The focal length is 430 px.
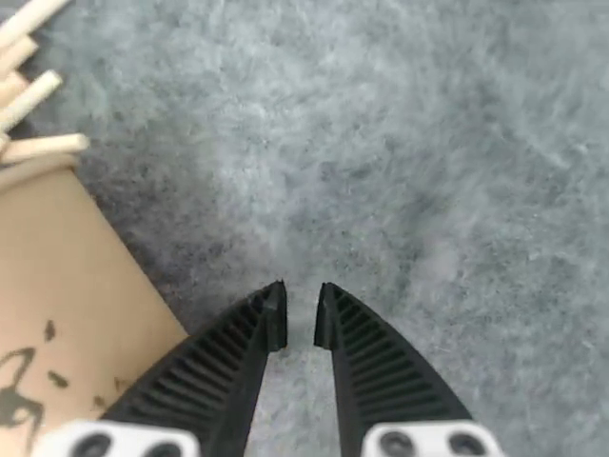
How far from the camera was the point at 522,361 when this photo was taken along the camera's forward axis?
0.456 feet

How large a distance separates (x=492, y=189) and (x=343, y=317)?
60 mm

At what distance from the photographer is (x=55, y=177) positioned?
10.4 cm

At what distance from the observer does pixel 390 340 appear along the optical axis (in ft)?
0.342

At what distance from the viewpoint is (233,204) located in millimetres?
135

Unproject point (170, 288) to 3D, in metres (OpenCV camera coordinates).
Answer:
(-0.042, 0.020, 0.140)

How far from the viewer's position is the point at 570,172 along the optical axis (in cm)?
12.8

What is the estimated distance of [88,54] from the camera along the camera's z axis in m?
0.128

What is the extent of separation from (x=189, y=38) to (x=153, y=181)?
0.044 m

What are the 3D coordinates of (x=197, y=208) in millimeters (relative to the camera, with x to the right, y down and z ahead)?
(-32, -5, 135)

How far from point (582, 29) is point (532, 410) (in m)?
0.117

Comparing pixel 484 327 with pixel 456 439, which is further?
pixel 484 327

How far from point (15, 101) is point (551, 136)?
0.156 metres

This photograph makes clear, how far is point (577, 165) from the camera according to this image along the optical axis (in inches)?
5.02

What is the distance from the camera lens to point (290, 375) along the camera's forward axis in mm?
143

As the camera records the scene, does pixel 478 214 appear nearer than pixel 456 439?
No

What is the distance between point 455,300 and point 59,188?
0.116m

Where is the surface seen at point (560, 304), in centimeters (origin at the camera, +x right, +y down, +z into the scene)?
(8.1, 2.5, 13.5)

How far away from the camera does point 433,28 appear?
12.3cm

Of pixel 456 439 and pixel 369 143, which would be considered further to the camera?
pixel 369 143

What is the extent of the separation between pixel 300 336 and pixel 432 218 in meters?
0.056
